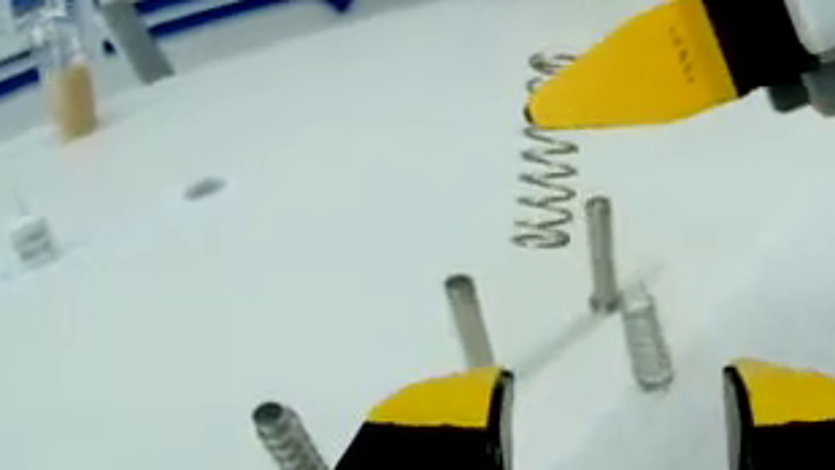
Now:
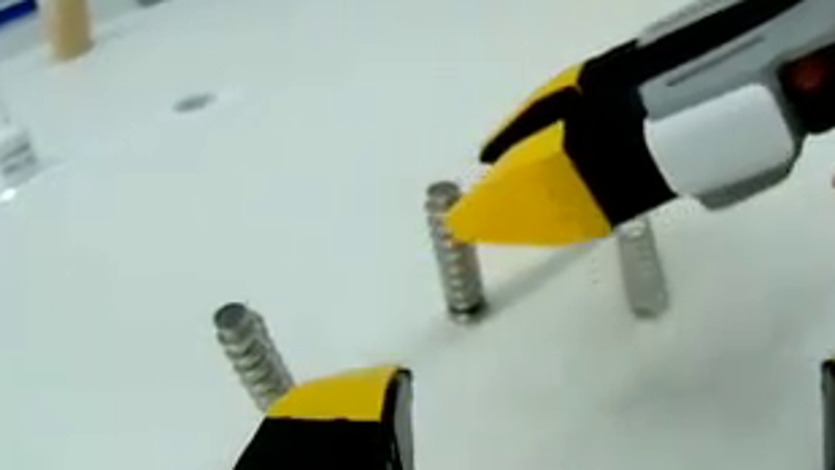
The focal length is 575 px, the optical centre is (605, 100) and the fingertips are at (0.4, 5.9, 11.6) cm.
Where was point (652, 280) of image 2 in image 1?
[656, 355]
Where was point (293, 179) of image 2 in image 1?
[310, 269]
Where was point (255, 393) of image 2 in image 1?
out of view
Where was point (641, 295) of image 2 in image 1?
[647, 370]
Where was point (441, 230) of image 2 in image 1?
[460, 322]
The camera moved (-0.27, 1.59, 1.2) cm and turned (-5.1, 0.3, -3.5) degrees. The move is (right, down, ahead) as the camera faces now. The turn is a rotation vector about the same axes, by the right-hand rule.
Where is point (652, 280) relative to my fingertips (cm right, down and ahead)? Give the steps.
Same point in image 1: (656, 355)
Lens distortion: too large to triangulate
Depth by eye ≈ 21.6 cm
Right of the camera ≈ 1.8 cm
Down from the camera ≈ 7.0 cm
From the fingertips = (right, down, depth) - fingertips = (1.8, 7.0, 21.6) - (0.4, 5.9, 11.6) = (1.4, 1.1, 10.0) cm
If I closed now, would that point be between the fingertips? no
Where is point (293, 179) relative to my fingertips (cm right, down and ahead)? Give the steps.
Same point in image 1: (310, 269)
Lens distortion: too large to triangulate
Depth by eye ≈ 29.2 cm
Right of the camera ≈ -17.9 cm
Down from the camera ≈ 4.5 cm
From the fingertips = (right, down, depth) - fingertips = (-17.9, 4.5, 29.2) - (0.4, 5.9, 11.6) = (-18.3, -1.4, 17.6) cm
If I closed now, would that point be between the fingertips? no
